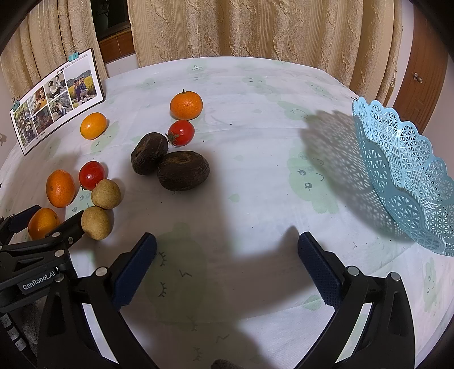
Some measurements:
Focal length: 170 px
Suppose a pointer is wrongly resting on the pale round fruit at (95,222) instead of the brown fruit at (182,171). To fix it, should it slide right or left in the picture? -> right
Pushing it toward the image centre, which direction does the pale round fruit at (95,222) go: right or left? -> right
